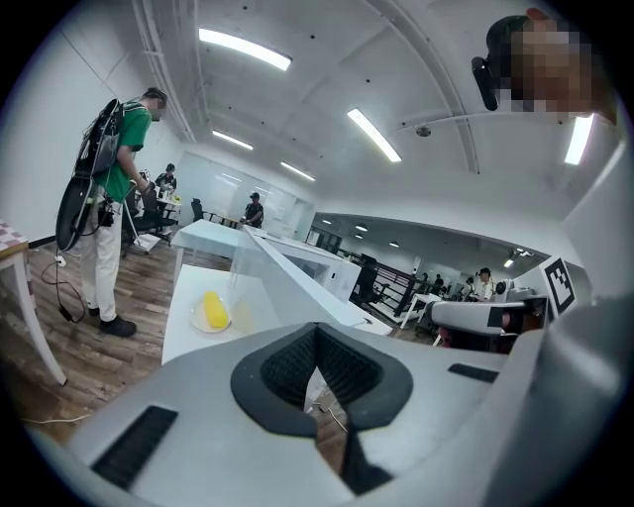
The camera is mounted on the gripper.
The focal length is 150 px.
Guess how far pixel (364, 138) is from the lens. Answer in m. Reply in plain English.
The range from the camera to pixel (364, 138) is 2.91 metres.
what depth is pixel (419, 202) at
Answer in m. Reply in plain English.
Measured from the camera, pixel (419, 202) is 2.79 metres away.
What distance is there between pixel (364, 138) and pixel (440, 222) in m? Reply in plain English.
Going straight from pixel (364, 138) to pixel (440, 222) covers 2.51 metres.
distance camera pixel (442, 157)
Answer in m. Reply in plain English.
From the viewpoint of this photo, pixel (442, 157) is 2.22 metres away.
